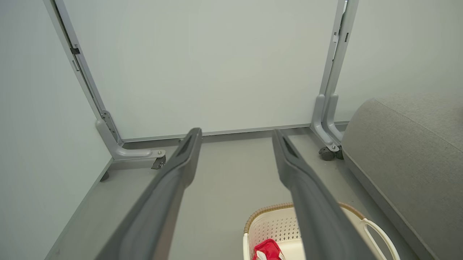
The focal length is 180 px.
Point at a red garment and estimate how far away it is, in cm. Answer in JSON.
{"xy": [269, 247], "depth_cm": 46.7}
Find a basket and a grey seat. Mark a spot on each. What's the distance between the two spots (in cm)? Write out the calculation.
Basket: at (272, 224), depth ≈ 47.0 cm
Grey seat: at (402, 140), depth ≈ 44.6 cm
Difference in the image plane ≈ 40.4 cm
Depth difference = 47.0 − 44.6 = 2.4 cm
Straight-line distance = √(difference in the image plane² + depth difference²) = √(40.4² + 2.4²) = 40.5 cm
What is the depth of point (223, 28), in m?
0.642
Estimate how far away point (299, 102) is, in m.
0.835
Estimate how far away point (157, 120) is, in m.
0.801
